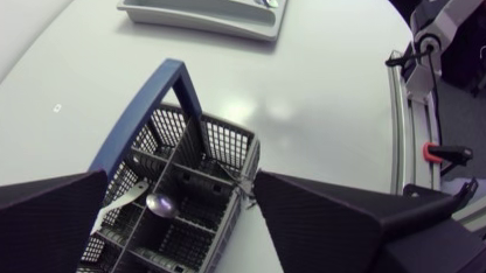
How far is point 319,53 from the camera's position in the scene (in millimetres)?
494

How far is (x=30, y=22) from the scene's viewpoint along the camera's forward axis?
0.50 meters

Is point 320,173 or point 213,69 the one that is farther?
point 213,69

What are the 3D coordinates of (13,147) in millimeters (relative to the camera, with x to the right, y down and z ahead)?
(-443, 35, 377)

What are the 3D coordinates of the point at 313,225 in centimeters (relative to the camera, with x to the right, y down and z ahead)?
(2.1, 2.6, 7.3)

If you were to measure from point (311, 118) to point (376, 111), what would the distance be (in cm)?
13.1

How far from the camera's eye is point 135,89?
447 mm

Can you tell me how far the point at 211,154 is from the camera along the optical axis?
1.150 feet

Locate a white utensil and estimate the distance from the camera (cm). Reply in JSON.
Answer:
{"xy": [124, 201], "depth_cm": 27.1}

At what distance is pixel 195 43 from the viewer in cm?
50.3

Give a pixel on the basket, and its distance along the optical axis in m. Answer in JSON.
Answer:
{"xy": [167, 236], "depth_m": 0.323}

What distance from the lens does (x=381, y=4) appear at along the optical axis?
594mm

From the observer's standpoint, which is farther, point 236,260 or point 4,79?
point 4,79

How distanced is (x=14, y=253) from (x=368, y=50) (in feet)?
1.98

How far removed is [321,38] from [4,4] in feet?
2.54

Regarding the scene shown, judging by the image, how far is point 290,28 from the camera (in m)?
0.53

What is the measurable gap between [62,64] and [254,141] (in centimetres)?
49.3

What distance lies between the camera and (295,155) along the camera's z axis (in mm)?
393
